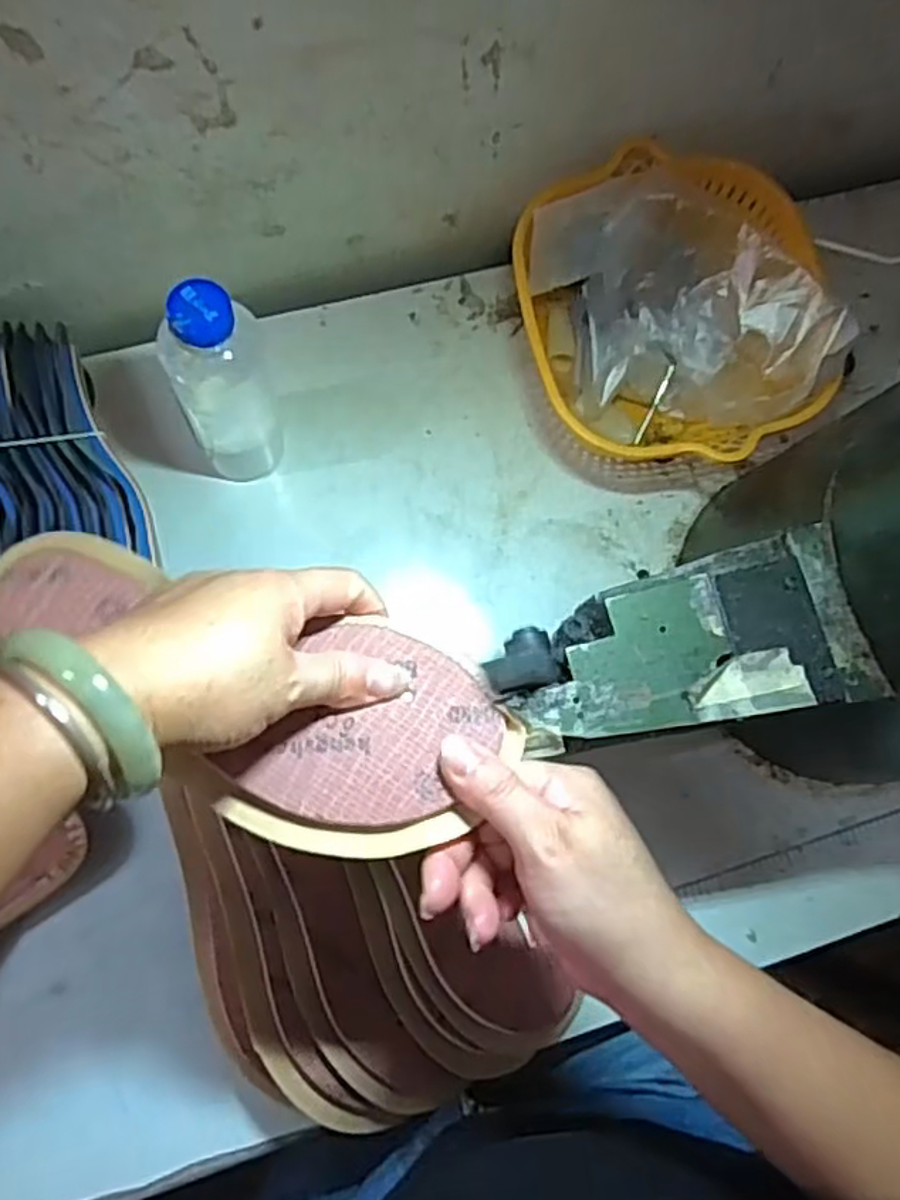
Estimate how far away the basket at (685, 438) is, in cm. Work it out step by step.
Edges: (513, 278), (822, 278)
Real span ≈ 20.8 cm
Span in the image = 822 - 513 = 309 px
Focal length ≈ 840 px
Distance = focal length * real span / span in the image = 840 * 20.8 / 309 = 56.5 cm
